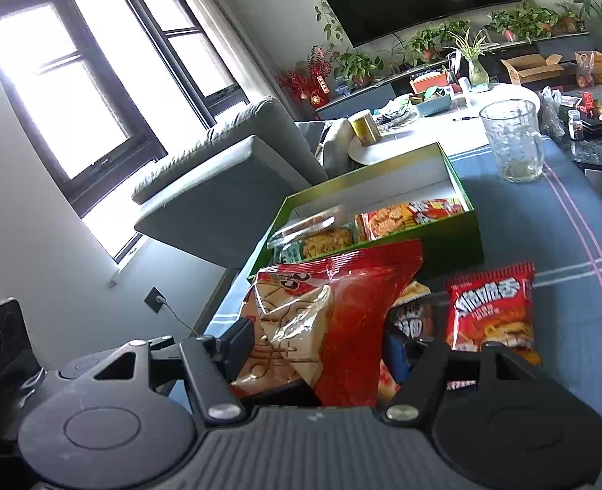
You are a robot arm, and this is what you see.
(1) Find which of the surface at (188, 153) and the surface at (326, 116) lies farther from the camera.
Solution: the surface at (326, 116)
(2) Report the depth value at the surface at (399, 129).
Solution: about 39.9 in
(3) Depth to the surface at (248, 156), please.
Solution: about 25.2 in
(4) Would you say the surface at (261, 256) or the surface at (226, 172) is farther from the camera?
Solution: the surface at (226, 172)
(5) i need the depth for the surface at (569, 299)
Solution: about 7.3 in
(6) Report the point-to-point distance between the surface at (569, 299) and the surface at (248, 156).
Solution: about 24.5 in
